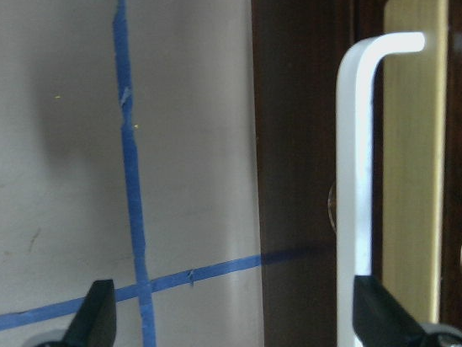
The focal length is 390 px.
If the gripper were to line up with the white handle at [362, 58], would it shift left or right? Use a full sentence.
Horizontally, the white handle at [362, 58] is offset from the gripper to the right.
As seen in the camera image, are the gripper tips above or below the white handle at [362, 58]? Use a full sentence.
In the camera image, the gripper tips are below the white handle at [362, 58].
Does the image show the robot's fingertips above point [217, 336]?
Yes.
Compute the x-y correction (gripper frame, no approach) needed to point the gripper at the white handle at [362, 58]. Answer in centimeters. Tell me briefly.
The gripper should go 5.4 centimeters right and 9.3 centimeters up.
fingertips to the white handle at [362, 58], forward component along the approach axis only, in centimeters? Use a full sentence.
The approach depth from the fingertips to the white handle at [362, 58] is about 1.2 centimeters.
